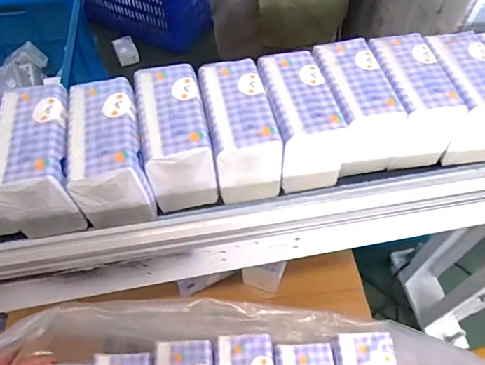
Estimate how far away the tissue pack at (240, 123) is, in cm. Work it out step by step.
Opposite edges: (230, 61), (257, 200)
True span: about 14.7 cm
Span in the image = sqrt((257 - 230)^2 + (200 - 61)^2) = 142 px
Focal length: about 400 px
Distance = focal length * true span / span in the image = 400 * 14.7 / 142 = 41.4 cm
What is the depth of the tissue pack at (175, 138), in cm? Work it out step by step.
Opposite edges: (163, 66), (185, 208)
True span: about 14.6 cm
Span in the image = sqrt((185 - 163)^2 + (208 - 66)^2) = 144 px
Distance = focal length * true span / span in the image = 400 * 14.6 / 144 = 40.6 cm
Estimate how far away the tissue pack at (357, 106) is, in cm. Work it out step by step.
Opposite edges: (350, 39), (381, 170)
True span: about 14.4 cm
Span in the image = sqrt((381 - 350)^2 + (170 - 39)^2) = 135 px
Distance = focal length * true span / span in the image = 400 * 14.4 / 135 = 42.7 cm
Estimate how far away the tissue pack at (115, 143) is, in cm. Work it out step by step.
Opposite edges: (88, 82), (118, 225)
True span: about 14.2 cm
Span in the image = sqrt((118 - 88)^2 + (225 - 82)^2) = 146 px
Distance = focal length * true span / span in the image = 400 * 14.2 / 146 = 38.9 cm
